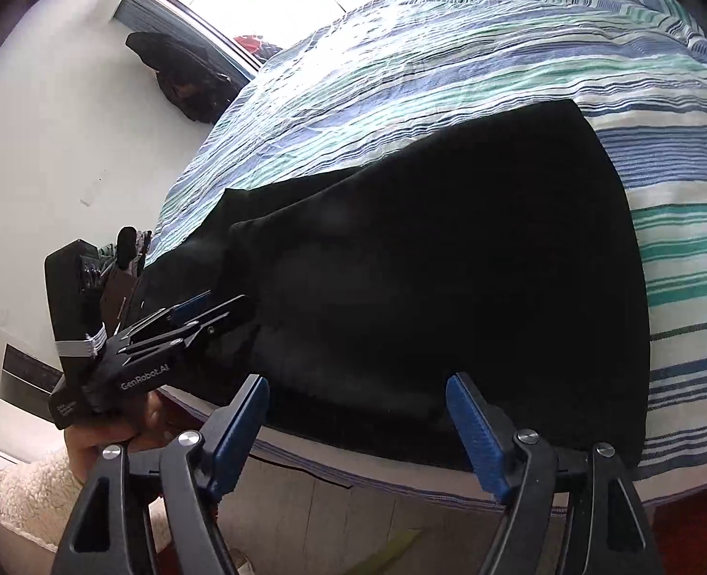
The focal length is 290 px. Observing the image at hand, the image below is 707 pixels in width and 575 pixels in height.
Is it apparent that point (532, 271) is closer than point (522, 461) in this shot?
No

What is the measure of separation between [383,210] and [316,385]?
0.104 m

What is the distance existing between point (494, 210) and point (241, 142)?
638 millimetres

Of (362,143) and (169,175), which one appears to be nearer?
(362,143)

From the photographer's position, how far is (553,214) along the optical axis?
0.101m

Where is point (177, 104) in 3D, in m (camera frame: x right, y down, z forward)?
(-1.578, -1.672, 1.902)

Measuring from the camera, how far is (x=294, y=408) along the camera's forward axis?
0.166 metres

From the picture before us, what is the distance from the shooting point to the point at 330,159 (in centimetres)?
28.0

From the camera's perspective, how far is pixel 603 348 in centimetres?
8.2

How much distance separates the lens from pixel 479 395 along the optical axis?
90mm

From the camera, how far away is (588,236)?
0.090 metres

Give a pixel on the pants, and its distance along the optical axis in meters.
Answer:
(447, 284), 0.131 meters

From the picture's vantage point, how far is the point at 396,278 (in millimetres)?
147

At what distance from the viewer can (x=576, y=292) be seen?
95mm

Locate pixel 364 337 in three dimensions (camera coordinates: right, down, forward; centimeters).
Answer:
(0.6, 2.6, 15.1)

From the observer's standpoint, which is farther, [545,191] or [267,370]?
[267,370]

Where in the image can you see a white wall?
(66, 165)

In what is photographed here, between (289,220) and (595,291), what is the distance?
19.1 cm

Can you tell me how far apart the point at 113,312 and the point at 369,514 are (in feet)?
5.503
